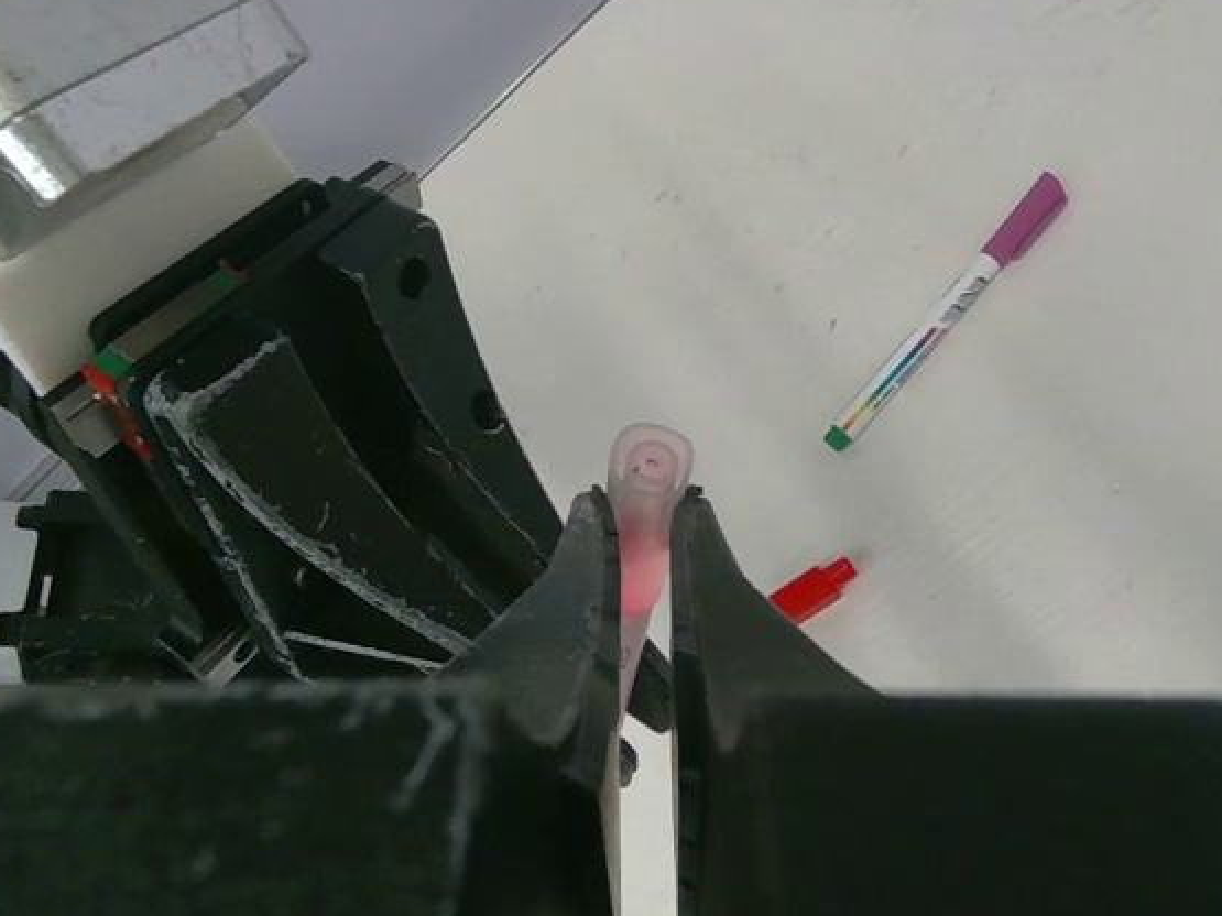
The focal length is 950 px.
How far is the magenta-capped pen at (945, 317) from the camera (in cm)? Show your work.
True size ≈ 13.9 cm
Endpoints: (834, 450), (1060, 182)
Size in pixels = √((1060 - 834)² + (450 - 182)²) = 351 px
Depth = focal length × true size / size in pixels = 950 × 13.9 / 351 = 37.6 cm
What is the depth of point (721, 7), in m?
0.52
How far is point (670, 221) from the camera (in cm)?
48.1
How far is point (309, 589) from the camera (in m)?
0.18
